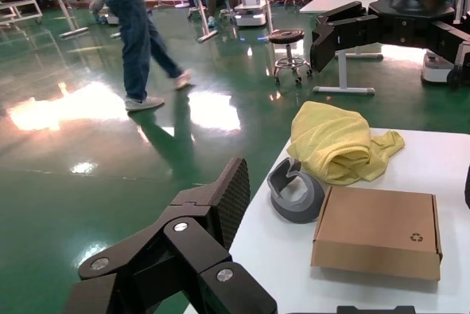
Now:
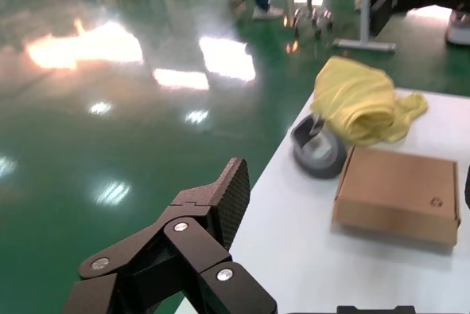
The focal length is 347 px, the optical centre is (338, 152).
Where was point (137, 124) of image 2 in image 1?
[118, 181]
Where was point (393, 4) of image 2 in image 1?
[337, 41]
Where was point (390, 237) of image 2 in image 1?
[371, 277]
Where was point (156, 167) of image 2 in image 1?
[138, 224]
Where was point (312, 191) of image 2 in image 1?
[291, 236]
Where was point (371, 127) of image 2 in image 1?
[348, 167]
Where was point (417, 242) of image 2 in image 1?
[400, 280]
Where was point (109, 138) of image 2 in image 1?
[89, 196]
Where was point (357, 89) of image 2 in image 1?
[332, 130]
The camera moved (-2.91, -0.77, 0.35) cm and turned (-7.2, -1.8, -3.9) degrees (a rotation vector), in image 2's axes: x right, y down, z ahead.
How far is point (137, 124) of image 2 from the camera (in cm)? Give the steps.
In image 1: (118, 181)
Lens distortion: small
Corrected for the turn = (118, 181) rotated by (7.2, 1.8, 3.9) degrees = (133, 123)
Disparity in x = 133 − 137 = -4 px, too small to triangulate
Estimated depth ≈ 230.8 cm
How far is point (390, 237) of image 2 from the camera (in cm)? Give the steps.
In image 1: (371, 277)
Lens distortion: small
Corrected for the turn = (371, 277) rotated by (7.2, 1.8, 3.9) degrees = (374, 232)
Disparity in x = 374 − 390 = -16 px
Pixels from centre = 374 − 338 = 36 px
Depth = (focal length × move right − pixels from centre × move ahead) / disparity = (347 × (-2.91) − 36 × 0.35) / (-16) = (-1009.77 − 12.6) / (-16) = -1022.37 / (-16) = 63.9 cm
